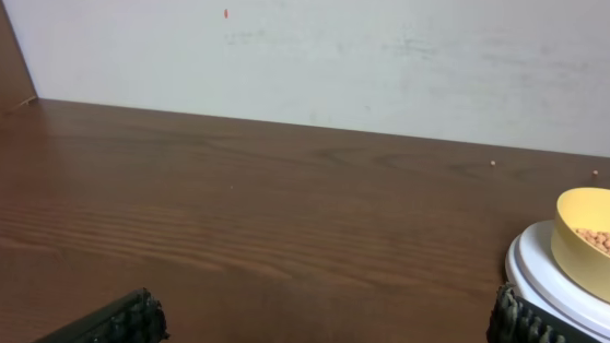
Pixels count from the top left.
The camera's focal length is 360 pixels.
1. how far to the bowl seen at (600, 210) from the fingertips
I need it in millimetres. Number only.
343
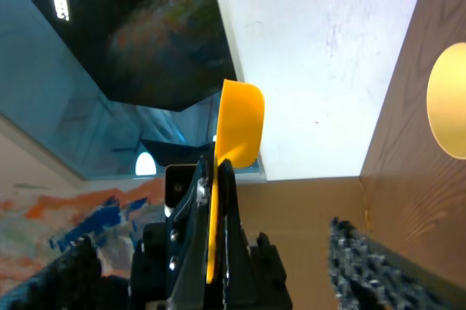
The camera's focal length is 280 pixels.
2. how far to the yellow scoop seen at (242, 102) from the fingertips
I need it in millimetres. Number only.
104
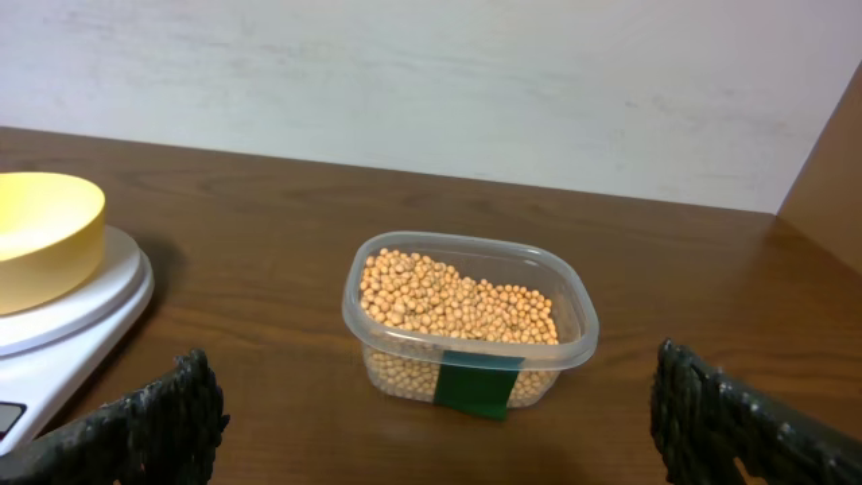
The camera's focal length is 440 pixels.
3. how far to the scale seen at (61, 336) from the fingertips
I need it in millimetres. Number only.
286
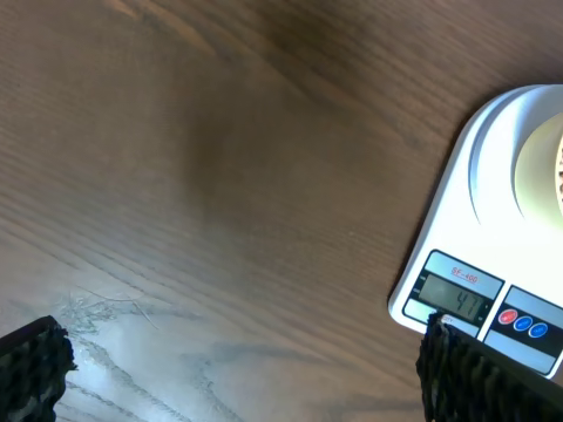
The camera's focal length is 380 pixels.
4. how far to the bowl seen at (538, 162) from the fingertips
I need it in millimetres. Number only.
246
